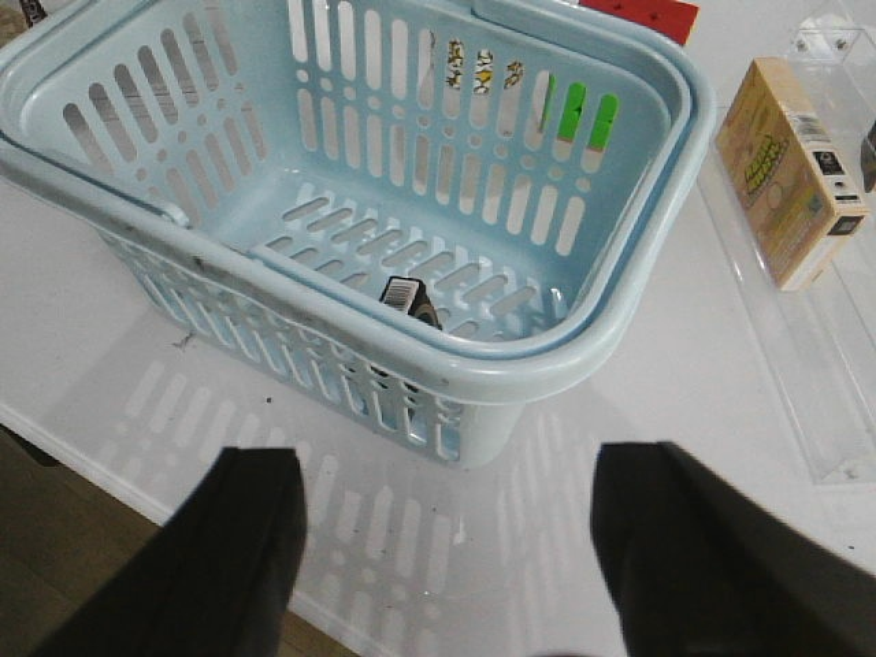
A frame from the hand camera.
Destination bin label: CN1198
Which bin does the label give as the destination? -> CN1198
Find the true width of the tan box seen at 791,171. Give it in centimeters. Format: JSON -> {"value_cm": 8.2}
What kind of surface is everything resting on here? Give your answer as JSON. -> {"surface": "a smooth, glossy, whitish tabletop"}
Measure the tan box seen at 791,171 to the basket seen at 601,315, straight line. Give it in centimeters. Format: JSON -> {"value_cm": 29.3}
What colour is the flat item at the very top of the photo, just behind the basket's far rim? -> Red
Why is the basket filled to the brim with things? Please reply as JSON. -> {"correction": "The basket is not full; it is nearly empty, with just a small dark item with a barcode label visible inside"}
